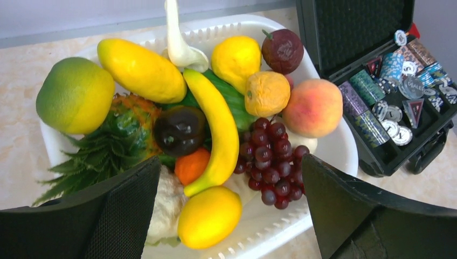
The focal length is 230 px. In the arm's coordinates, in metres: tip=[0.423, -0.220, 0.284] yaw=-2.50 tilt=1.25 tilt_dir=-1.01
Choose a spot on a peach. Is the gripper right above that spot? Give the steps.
Peach: at (313, 110)
Where the gripper would land: (205, 187)
Gap right in the image ~ 0.119 m
Gap up in the image ~ 0.087 m
Image right, in the arm's axes = (cos(yaw), sin(yaw)) = (cos(-2.50), sin(-2.50)) = (-0.801, -0.598)
Image up, in the arm's axes = (-sin(yaw), cos(yaw)) = (0.598, -0.801)
Move = gap right * image right + gap up * image up = 0.119 * (-0.801, -0.598) + 0.087 * (0.598, -0.801) = (-0.043, -0.141) m
Goal = tip + move = (0.423, -0.220) + (-0.043, -0.141) = (0.380, -0.361) m
Length of the move = sqrt((-0.043)**2 + (-0.141)**2) = 0.147 m
Lined up (within 0.02 m)? 0.147 >= 0.02, so no
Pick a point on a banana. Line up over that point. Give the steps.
Banana: at (210, 99)
Where the gripper would land: (205, 187)
Gap right in the image ~ -0.002 m
Gap up in the image ~ 0.100 m
Image right, in the arm's axes = (cos(yaw), sin(yaw)) = (cos(-2.50), sin(-2.50)) = (-0.801, -0.598)
Image up, in the arm's axes = (-sin(yaw), cos(yaw)) = (0.598, -0.801)
Move = gap right * image right + gap up * image up = -0.002 * (-0.801, -0.598) + 0.100 * (0.598, -0.801) = (0.061, -0.079) m
Goal = tip + move = (0.423, -0.220) + (0.061, -0.079) = (0.484, -0.299) m
Length of the move = sqrt(0.061**2 + (-0.079)**2) = 0.100 m
Already lined up (within 0.02 m)? 0.100 >= 0.02, so no
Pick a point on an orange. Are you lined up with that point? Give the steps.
Orange: at (191, 164)
Where the gripper would land: (205, 187)
Gap right in the image ~ -0.019 m
Gap up in the image ~ 0.030 m
Image right, in the arm's axes = (cos(yaw), sin(yaw)) = (cos(-2.50), sin(-2.50)) = (-0.801, -0.598)
Image up, in the arm's axes = (-sin(yaw), cos(yaw)) = (0.598, -0.801)
Move = gap right * image right + gap up * image up = -0.019 * (-0.801, -0.598) + 0.030 * (0.598, -0.801) = (0.033, -0.013) m
Goal = tip + move = (0.423, -0.220) + (0.033, -0.013) = (0.456, -0.233) m
Length of the move = sqrt(0.033**2 + (-0.013)**2) = 0.035 m
Lined up (within 0.02 m)? 0.035 >= 0.02, so no
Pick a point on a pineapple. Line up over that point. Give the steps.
Pineapple: at (119, 145)
Where the gripper would land: (205, 187)
Gap right in the image ~ -0.098 m
Gap up in the image ~ 0.039 m
Image right, in the arm's axes = (cos(yaw), sin(yaw)) = (cos(-2.50), sin(-2.50)) = (-0.801, -0.598)
Image up, in the arm's axes = (-sin(yaw), cos(yaw)) = (0.598, -0.801)
Move = gap right * image right + gap up * image up = -0.098 * (-0.801, -0.598) + 0.039 * (0.598, -0.801) = (0.102, 0.027) m
Goal = tip + move = (0.423, -0.220) + (0.102, 0.027) = (0.525, -0.193) m
Length of the move = sqrt(0.102**2 + 0.027**2) = 0.106 m
Already lined up (within 0.02 m)? 0.106 >= 0.02, so no
